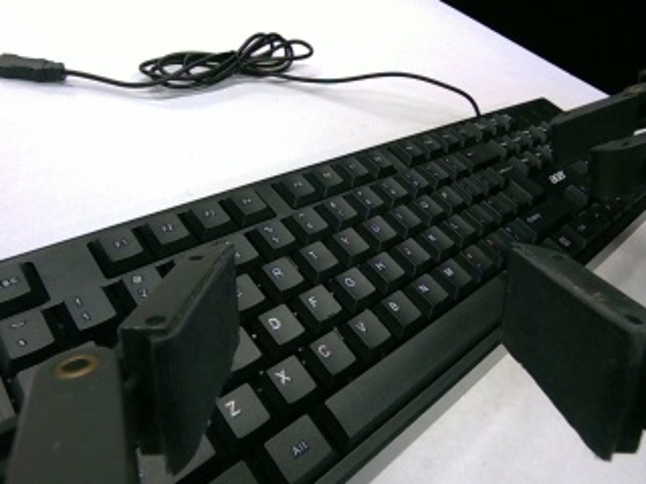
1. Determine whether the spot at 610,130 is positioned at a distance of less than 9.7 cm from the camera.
No.
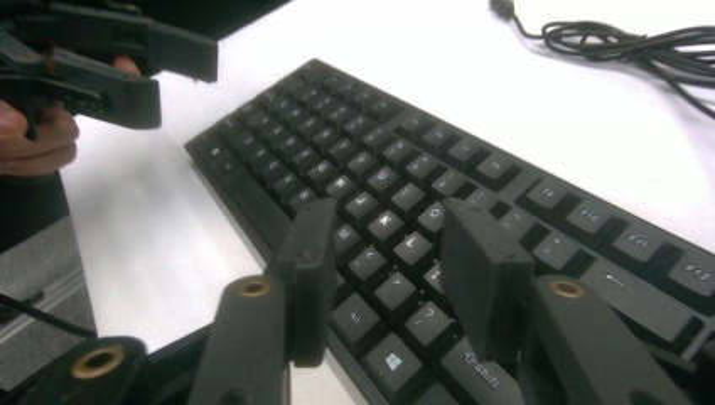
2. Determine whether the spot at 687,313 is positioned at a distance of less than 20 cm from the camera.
Yes.
